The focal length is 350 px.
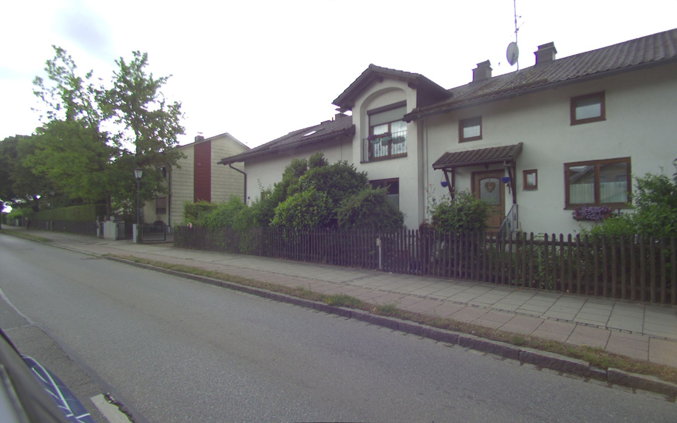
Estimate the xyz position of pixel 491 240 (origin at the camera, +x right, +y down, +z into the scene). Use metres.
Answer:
(3.10, 0.58, 6.90)

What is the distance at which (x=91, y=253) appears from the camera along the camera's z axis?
1532 cm

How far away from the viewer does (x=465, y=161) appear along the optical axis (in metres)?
10.8

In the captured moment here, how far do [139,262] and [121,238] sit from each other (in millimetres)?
13980

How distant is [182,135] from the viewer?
27.0 meters

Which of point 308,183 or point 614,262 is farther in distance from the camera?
point 308,183

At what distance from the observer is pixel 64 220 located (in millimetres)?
32245

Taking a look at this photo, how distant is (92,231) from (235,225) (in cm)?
1919

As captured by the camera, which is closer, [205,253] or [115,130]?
[205,253]

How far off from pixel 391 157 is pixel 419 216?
2.66 metres

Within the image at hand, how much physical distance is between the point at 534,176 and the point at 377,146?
5.76 m

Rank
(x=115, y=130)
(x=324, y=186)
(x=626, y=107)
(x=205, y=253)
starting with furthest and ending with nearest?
(x=115, y=130), (x=205, y=253), (x=324, y=186), (x=626, y=107)

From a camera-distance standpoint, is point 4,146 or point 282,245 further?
point 4,146

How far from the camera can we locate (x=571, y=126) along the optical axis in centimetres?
974

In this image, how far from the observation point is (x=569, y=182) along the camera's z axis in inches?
387

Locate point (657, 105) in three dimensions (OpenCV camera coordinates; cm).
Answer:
(788, -248, 854)

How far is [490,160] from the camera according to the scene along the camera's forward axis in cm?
1025

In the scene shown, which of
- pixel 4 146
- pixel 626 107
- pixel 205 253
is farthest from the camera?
pixel 4 146

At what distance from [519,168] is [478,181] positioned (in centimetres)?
132

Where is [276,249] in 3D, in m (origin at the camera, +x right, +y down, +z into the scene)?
(-1.86, 1.25, 11.48)

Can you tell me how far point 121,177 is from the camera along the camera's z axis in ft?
77.7

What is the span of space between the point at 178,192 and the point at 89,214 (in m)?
6.37

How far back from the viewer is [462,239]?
7296 millimetres
